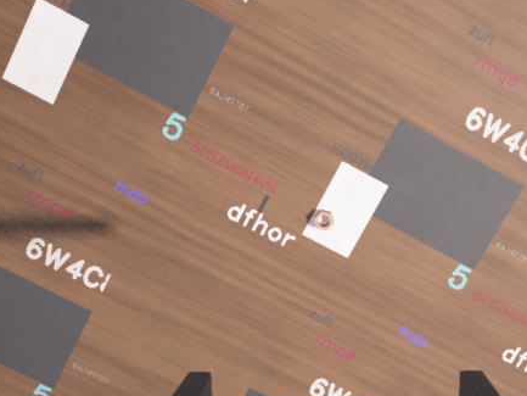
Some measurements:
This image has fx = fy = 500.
The spot at (x=67, y=230) is positioned to the gripper's left.
The nut seen at (x=324, y=226) lies roughly 20cm from the fingertips.
The gap from the gripper tips to the spot at (x=323, y=383) is around 24cm.
Looking down the gripper's axis, the fingertips are behind the spot at (x=67, y=230) by 20cm.
